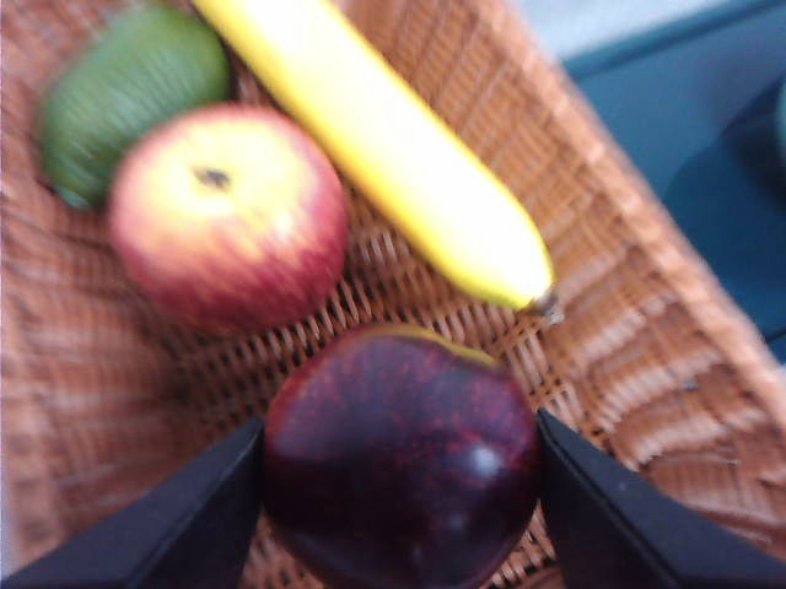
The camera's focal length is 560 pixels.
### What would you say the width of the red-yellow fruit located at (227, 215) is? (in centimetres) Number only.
6.7

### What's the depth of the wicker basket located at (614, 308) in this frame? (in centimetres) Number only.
18.1

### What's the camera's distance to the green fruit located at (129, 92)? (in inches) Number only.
7.4

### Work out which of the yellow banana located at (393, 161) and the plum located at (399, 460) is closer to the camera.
plum

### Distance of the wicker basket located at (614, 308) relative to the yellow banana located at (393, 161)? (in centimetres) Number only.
8.9

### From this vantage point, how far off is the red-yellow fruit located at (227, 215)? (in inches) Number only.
6.0

